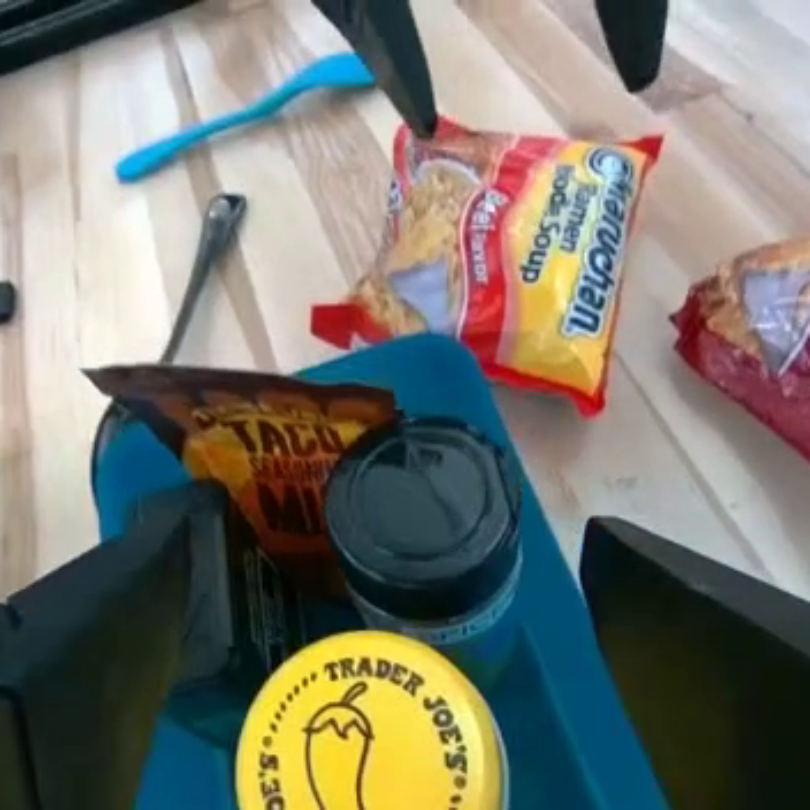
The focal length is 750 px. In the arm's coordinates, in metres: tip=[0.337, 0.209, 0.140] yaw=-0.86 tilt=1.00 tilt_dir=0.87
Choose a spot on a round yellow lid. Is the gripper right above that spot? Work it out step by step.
Round yellow lid: pixel (369, 744)
Where the gripper would land: (429, 640)
Offset right in the picture ≈ -0.012 m
Offset up in the picture ≈ -0.019 m
Picture right, in the arm's axes = (cos(yaw), sin(yaw)) = (cos(-0.86), sin(-0.86)) = (0.652, -0.758)
Picture up, in the arm's axes = (-sin(yaw), cos(yaw)) = (0.758, 0.652)
Move = offset right * picture right + offset up * picture up = -0.012 * (0.652, -0.758) + (-0.019) * (0.758, 0.652) = (-0.022, -0.003) m
New position = tip + move = (0.337, 0.209) + (-0.022, -0.003) = (0.315, 0.206) m
Length of the move = sqrt((-0.022)^2 + (-0.003)^2) = 0.022 m
Lined up (within 0.02 m)? 0.022 >= 0.02, so no
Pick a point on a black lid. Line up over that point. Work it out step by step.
Black lid: pixel (424, 486)
Where the gripper would land: (429, 640)
Offset right in the picture ≈ 0.002 m
Offset up in the picture ≈ 0.036 m
Picture right, in the arm's axes = (cos(yaw), sin(yaw)) = (cos(-0.86), sin(-0.86)) = (0.652, -0.758)
Picture up, in the arm's axes = (-sin(yaw), cos(yaw)) = (0.758, 0.652)
Move = offset right * picture right + offset up * picture up = 0.002 * (0.652, -0.758) + 0.036 * (0.758, 0.652) = (0.029, 0.022) m
New position = tip + move = (0.337, 0.209) + (0.029, 0.022) = (0.366, 0.231) m
Length of the move = sqrt(0.029^2 + 0.022^2) = 0.036 m
Lined up already (within 0.02 m)? 0.036 >= 0.02, so no
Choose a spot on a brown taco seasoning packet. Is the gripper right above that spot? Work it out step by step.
Brown taco seasoning packet: pixel (256, 429)
Where the gripper would land: (429, 640)
Offset right in the picture ≈ -0.042 m
Offset up in the picture ≈ 0.064 m
Picture right, in the arm's axes = (cos(yaw), sin(yaw)) = (cos(-0.86), sin(-0.86)) = (0.652, -0.758)
Picture up, in the arm's axes = (-sin(yaw), cos(yaw)) = (0.758, 0.652)
Move = offset right * picture right + offset up * picture up = -0.042 * (0.652, -0.758) + 0.064 * (0.758, 0.652) = (0.021, 0.074) m
New position = tip + move = (0.337, 0.209) + (0.021, 0.074) = (0.358, 0.283) m
Length of the move = sqrt(0.021^2 + 0.074^2) = 0.077 m
Lined up (within 0.02 m)? 0.077 >= 0.02, so no
